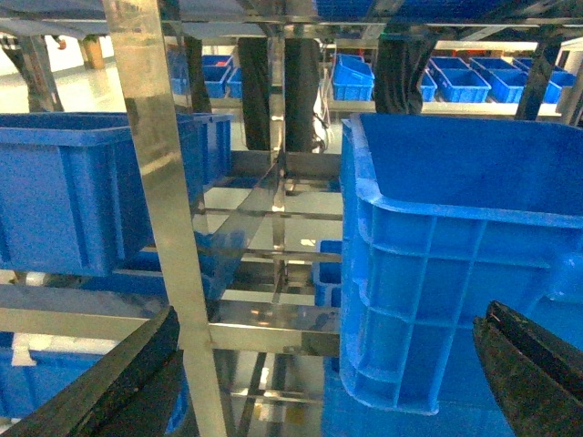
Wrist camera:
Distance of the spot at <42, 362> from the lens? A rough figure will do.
661 mm, roughly.
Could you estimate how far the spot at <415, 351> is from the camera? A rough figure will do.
I'd say 254 mm.
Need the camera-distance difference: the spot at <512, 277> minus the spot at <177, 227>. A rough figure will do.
Approximately -110 mm.
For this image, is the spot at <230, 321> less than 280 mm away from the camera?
no
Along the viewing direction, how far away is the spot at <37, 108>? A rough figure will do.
Roughly 1038 mm.
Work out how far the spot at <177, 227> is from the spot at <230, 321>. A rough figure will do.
Just about 122 mm.
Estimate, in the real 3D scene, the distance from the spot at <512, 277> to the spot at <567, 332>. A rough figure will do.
Estimated: 59 mm.
